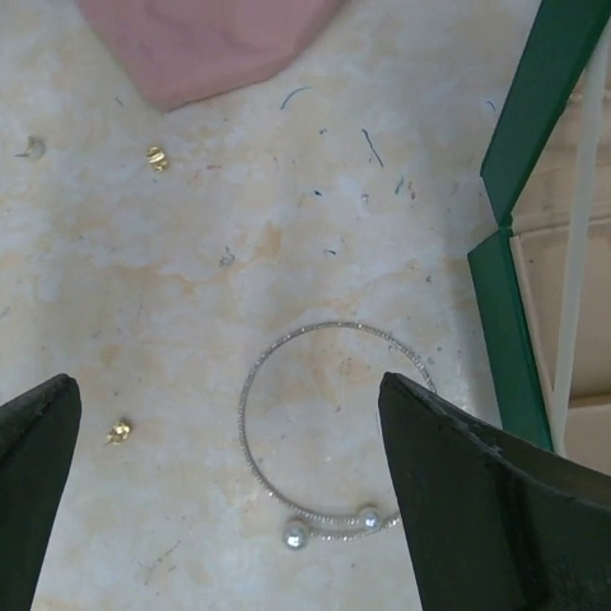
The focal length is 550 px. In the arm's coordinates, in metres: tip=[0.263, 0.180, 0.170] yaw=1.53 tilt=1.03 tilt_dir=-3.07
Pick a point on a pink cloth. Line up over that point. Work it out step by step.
Pink cloth: at (196, 47)
Going straight down, the gripper lands at: (285, 388)
Offset right in the picture ~ -0.046 m
Offset up in the picture ~ 0.190 m
Picture right, in the arm's axes = (cos(yaw), sin(yaw)) = (cos(1.53), sin(1.53)) = (0.041, 0.999)
Picture up, in the arm's axes = (-sin(yaw), cos(yaw)) = (-0.999, 0.041)
Move = offset right * picture right + offset up * picture up = -0.046 * (0.041, 0.999) + 0.190 * (-0.999, 0.041) = (-0.192, -0.038) m
Target = tip + move = (0.263, 0.180) + (-0.192, -0.038) = (0.071, 0.142) m
Length of the move = sqrt((-0.192)**2 + (-0.038)**2) = 0.196 m
Lined up already (within 0.02 m)? 0.196 >= 0.02, so no
